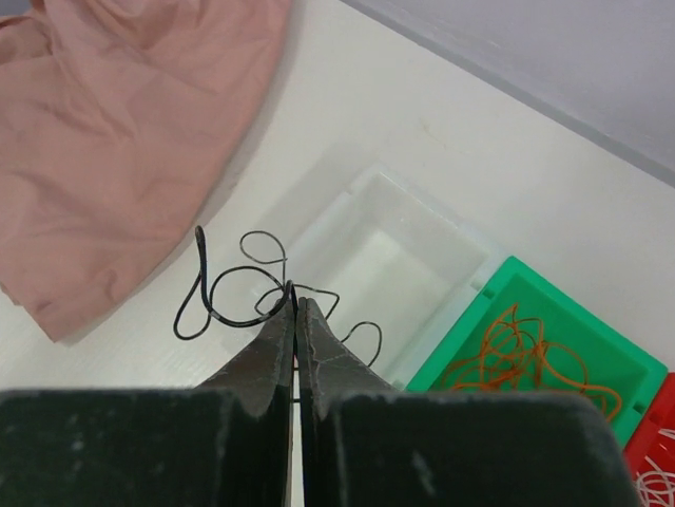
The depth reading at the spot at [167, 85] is seventeen inches.
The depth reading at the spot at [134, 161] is fifteen inches.
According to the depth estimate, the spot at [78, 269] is fourteen inches from the camera.
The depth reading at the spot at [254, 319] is fifteen inches.
